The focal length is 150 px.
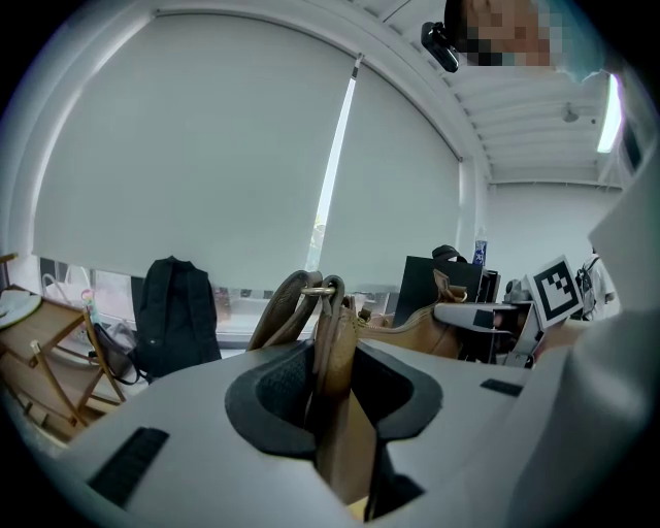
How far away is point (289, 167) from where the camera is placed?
0.658 meters

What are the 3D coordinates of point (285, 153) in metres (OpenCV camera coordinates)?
(-0.218, -0.515, 0.634)

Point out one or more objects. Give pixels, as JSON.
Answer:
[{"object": "brass ring", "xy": [319, 292]}]

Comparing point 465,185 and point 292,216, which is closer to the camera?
point 292,216

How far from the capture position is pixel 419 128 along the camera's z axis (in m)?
1.066

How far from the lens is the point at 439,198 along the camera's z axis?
4.287 ft

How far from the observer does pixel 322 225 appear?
0.782m

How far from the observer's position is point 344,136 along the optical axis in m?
0.746

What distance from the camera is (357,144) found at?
0.791m

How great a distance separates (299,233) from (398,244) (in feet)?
2.313

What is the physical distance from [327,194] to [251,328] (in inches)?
35.86

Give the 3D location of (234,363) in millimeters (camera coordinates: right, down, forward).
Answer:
(-47, 50, 61)

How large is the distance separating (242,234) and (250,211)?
10.4cm

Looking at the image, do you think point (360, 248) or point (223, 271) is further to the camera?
point (360, 248)

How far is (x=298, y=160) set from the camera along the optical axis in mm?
671

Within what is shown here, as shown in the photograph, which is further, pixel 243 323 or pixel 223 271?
pixel 243 323

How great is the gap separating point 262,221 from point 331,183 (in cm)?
40.2

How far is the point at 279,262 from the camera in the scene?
0.723 meters
